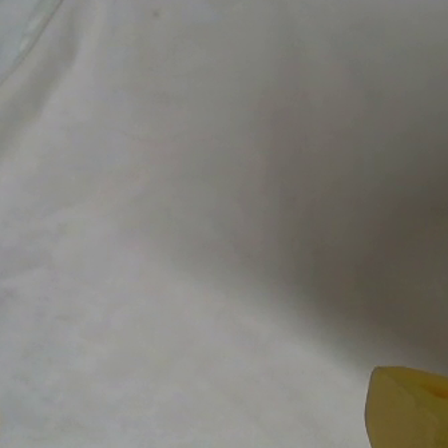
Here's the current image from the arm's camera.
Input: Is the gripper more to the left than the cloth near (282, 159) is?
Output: yes
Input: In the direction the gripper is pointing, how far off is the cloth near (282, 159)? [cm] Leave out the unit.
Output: 7.3
